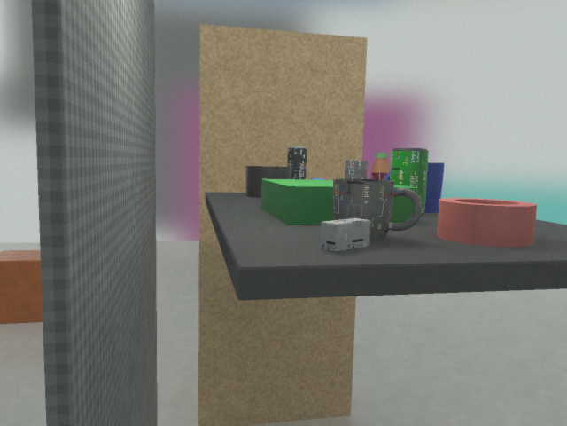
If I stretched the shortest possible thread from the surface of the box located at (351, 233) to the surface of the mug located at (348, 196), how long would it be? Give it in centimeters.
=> Approx. 1cm
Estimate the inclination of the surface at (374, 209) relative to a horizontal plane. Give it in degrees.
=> Approx. 86°
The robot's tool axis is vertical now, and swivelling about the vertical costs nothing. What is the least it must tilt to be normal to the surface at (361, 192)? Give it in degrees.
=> Approx. 89°
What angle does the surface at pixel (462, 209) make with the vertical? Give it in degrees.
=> Approx. 0°
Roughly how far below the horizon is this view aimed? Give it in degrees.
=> Approx. 6°
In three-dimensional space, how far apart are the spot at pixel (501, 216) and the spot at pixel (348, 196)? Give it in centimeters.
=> Approx. 18cm
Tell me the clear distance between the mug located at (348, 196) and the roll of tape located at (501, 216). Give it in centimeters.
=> Approx. 5cm
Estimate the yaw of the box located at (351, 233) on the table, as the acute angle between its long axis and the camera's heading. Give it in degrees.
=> Approx. 48°
